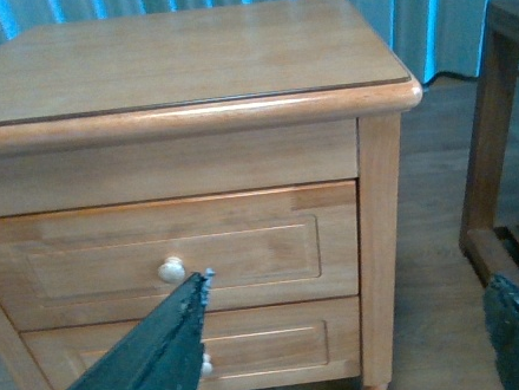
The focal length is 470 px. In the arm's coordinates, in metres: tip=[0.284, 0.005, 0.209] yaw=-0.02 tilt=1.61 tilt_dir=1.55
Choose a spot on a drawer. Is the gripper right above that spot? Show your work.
Drawer: at (80, 267)
Going straight down, the gripper lands: below the image
Gap right in the image ≈ -0.244 m
Gap up in the image ≈ 0.287 m
Image right, in the arm's axes = (cos(yaw), sin(yaw)) = (cos(-0.02), sin(-0.02)) = (1.000, -0.020)
Image up, in the arm's axes = (-sin(yaw), cos(yaw)) = (0.020, 1.000)
Move = gap right × image right + gap up × image up = -0.244 × (1.000, -0.020) + 0.287 × (0.020, 1.000) = (-0.238, 0.292) m
Goal = tip + move = (0.284, 0.005) + (-0.238, 0.292) = (0.046, 0.297) m
Length of the move = √((-0.238)² + 0.292²) = 0.377 m
Lined up (within 0.02 m)? 0.377 ≥ 0.02, so no
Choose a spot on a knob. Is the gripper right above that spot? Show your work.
Knob: at (172, 268)
Going straight down, the gripper lands: below the image
Gap right in the image ≈ -0.149 m
Gap up in the image ≈ 0.277 m
Image right, in the arm's axes = (cos(yaw), sin(yaw)) = (cos(-0.02), sin(-0.02)) = (1.000, -0.020)
Image up, in the arm's axes = (-sin(yaw), cos(yaw)) = (0.020, 1.000)
Move = gap right × image right + gap up × image up = -0.149 × (1.000, -0.020) + 0.277 × (0.020, 1.000) = (-0.143, 0.280) m
Goal = tip + move = (0.284, 0.005) + (-0.143, 0.280) = (0.141, 0.285) m
Length of the move = √((-0.143)² + 0.280²) = 0.314 m
Lined up (within 0.02 m)? 0.314 ≥ 0.02, so no
